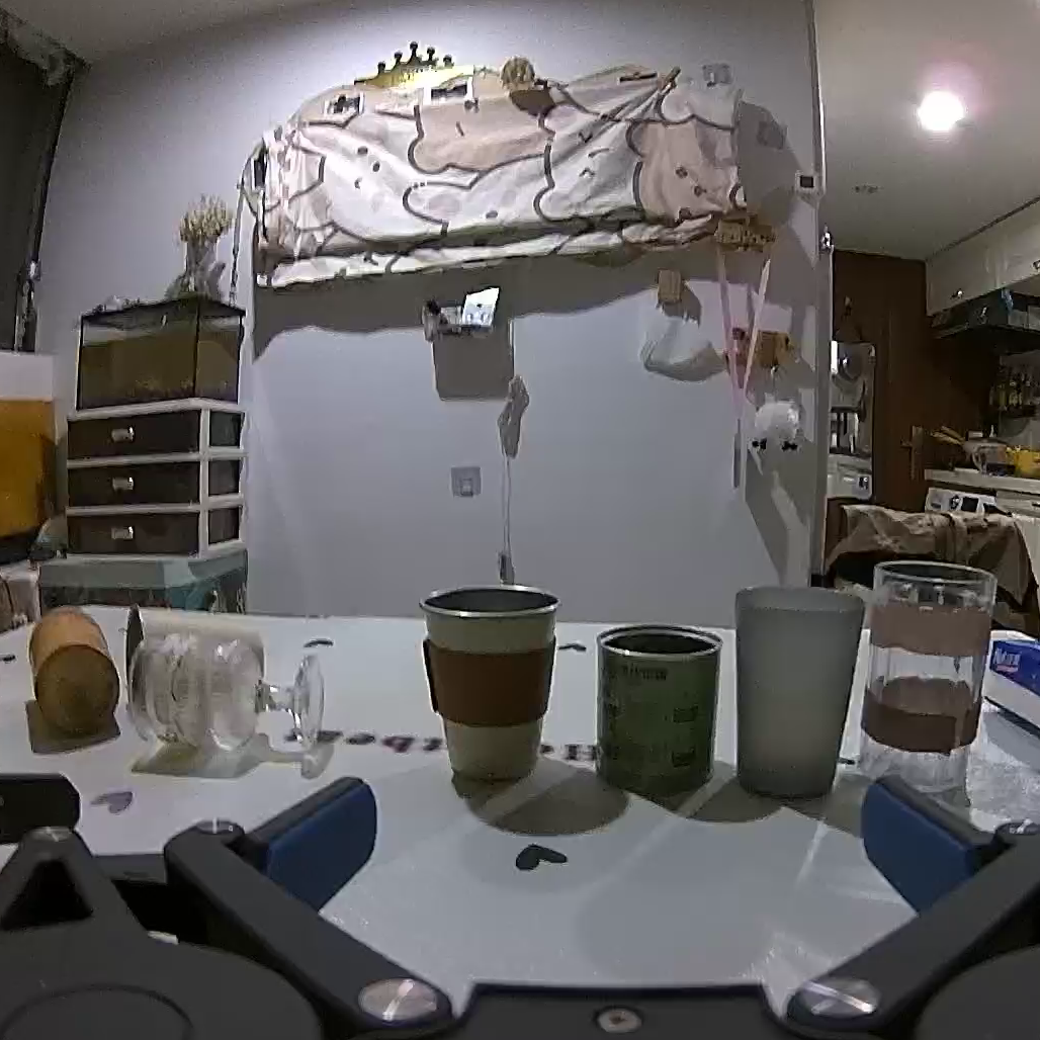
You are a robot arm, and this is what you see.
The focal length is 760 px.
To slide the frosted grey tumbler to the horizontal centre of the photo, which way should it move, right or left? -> Left.
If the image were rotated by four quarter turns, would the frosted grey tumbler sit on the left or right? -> Right.
